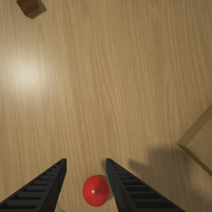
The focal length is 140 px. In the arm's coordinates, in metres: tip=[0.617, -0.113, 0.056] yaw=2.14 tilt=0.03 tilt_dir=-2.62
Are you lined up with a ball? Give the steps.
Ball: at (95, 190)
Where the gripper would land: (86, 142)
Error right in the image ≈ 0.012 m
Error up in the image ≈ -0.052 m
Image right, in the arm's axes = (cos(yaw), sin(yaw)) = (cos(2.14), sin(2.14)) = (-0.539, 0.842)
Image up, in the arm's axes = (-sin(yaw), cos(yaw)) = (-0.842, -0.539)
Move = error right × image right + error up × image up = 0.012 × (-0.539, 0.842) + (-0.052) × (-0.842, -0.539) = (0.037, 0.038) m
New position = tip + move = (0.617, -0.113) + (0.037, 0.038) = (0.654, -0.075) m
Distance to move = √(0.037² + 0.038²) = 0.053 m
Lined up (within 0.02 m)? 0.053 ≥ 0.02, so no
